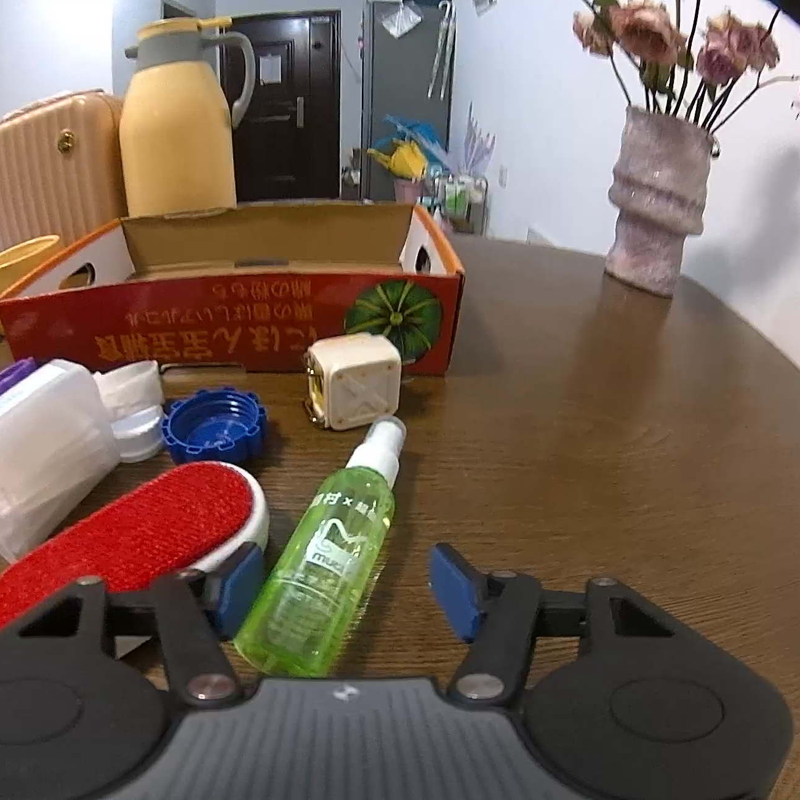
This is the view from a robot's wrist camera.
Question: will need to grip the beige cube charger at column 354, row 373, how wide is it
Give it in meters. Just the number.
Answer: 0.05

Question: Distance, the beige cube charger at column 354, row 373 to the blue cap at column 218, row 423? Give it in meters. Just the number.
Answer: 0.08

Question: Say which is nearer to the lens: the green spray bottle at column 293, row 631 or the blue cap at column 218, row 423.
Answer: green spray bottle

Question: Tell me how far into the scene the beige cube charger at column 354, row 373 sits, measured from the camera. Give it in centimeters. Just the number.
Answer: 23

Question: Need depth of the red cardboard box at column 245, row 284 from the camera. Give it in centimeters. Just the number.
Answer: 25

